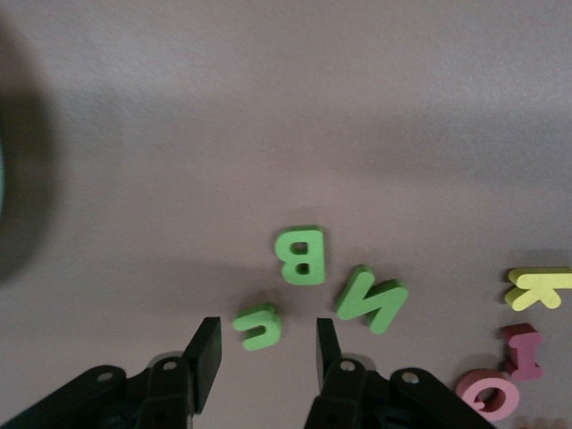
How much greater is the camera distance to point (91, 272) than to point (405, 373), in mm? Return JSON.

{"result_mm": 89}

Checking: how far is point (337, 142) from my camera right now, in mm? Return JSON.

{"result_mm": 171}

Does point (535, 239) lie farther from the camera than point (138, 391)? Return JSON.

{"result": true}

